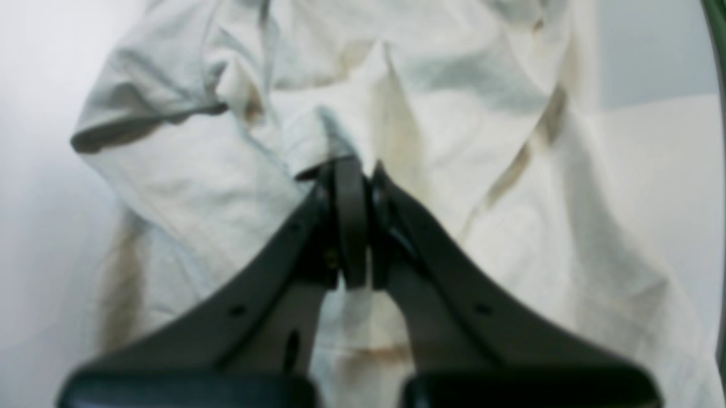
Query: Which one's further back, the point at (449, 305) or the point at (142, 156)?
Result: the point at (142, 156)
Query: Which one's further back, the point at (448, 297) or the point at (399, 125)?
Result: the point at (399, 125)
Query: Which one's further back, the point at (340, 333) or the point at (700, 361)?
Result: the point at (700, 361)
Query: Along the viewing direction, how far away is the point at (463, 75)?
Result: 5.9 in
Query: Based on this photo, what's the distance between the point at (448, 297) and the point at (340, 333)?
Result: 3.5 in
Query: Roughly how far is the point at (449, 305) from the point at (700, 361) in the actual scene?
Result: 7.8 in
